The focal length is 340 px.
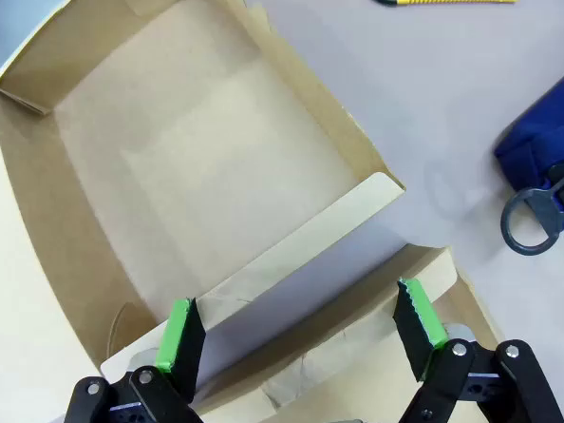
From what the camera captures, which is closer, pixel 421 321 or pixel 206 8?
pixel 421 321

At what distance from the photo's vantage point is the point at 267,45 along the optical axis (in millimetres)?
215

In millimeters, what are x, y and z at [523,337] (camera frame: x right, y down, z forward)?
(198, 103, 220)

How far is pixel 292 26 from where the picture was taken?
256mm

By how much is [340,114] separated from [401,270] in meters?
0.091

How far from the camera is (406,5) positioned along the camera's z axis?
243mm

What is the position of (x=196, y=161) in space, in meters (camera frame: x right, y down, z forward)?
(-0.064, -0.037, 0.249)

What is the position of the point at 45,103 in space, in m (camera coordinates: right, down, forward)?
(-0.214, -0.098, 0.250)

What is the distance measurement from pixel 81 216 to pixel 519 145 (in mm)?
329

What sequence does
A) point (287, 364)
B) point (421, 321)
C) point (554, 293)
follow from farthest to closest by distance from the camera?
point (554, 293), point (287, 364), point (421, 321)

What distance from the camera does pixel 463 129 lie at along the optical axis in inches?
9.29

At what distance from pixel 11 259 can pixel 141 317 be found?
0.345 feet

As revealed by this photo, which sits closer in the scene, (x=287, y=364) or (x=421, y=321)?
(x=421, y=321)

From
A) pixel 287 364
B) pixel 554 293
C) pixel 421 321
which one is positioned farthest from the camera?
pixel 554 293

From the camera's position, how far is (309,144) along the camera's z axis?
24.1 centimetres

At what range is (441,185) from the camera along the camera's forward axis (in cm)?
23.6

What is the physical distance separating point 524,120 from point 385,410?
0.248m

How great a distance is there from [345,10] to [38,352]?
0.342 metres

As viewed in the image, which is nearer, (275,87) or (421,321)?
(421,321)

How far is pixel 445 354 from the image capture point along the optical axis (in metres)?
0.089

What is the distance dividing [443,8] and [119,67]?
290mm

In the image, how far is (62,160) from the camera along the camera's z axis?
0.251 meters

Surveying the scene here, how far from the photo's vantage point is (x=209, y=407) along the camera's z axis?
0.528ft
